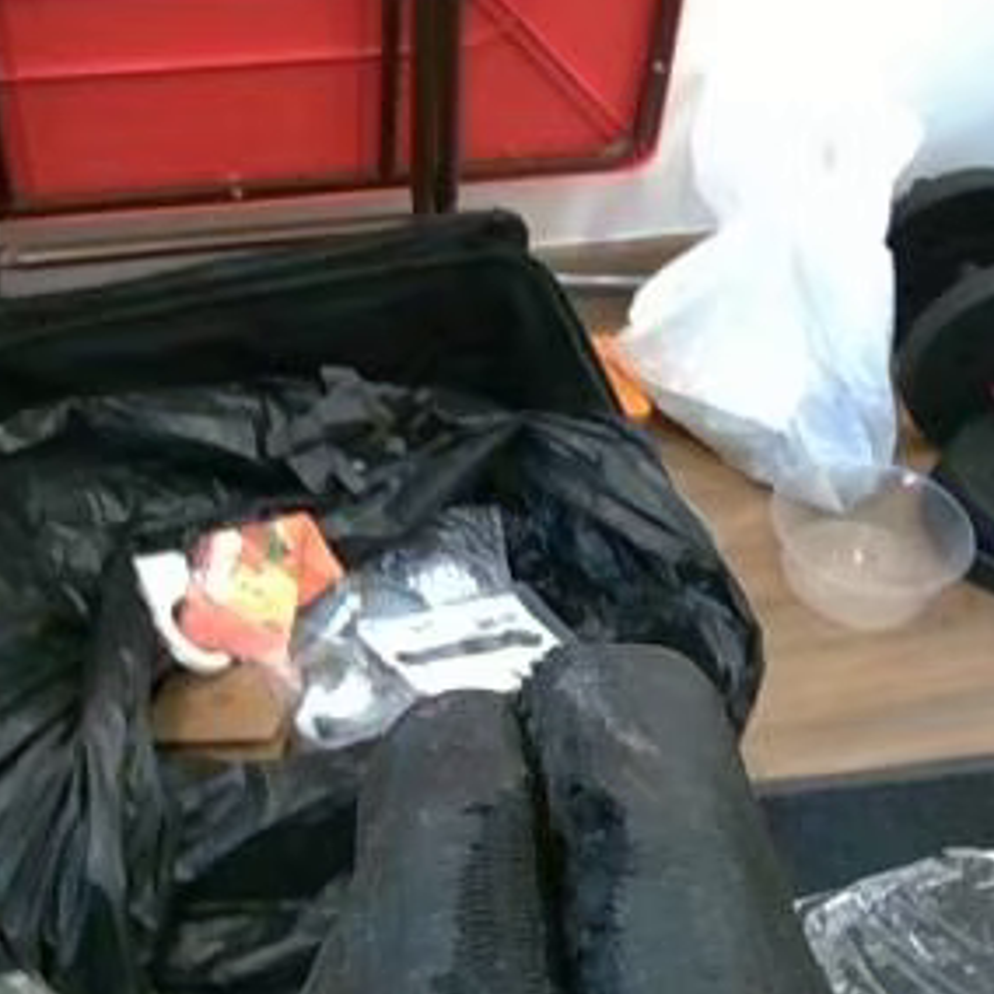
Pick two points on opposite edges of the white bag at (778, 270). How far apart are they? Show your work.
Real size: about 33.6 cm
Edge pixels: (745, 470), (806, 104)
Apparent size = sqrt((806 - 745)^2 + (470 - 104)^2) = 371 px
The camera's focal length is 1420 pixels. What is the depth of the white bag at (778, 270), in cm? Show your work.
Depth = focal length * real size / apparent size = 1420 * 33.6 / 371 = 128.6 cm
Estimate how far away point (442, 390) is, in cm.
103.0
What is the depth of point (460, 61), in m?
1.15
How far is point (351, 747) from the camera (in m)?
0.83
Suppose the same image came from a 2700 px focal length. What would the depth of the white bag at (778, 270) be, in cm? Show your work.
Depth = focal length * real size / apparent size = 2700 * 33.6 / 371 = 244.5 cm
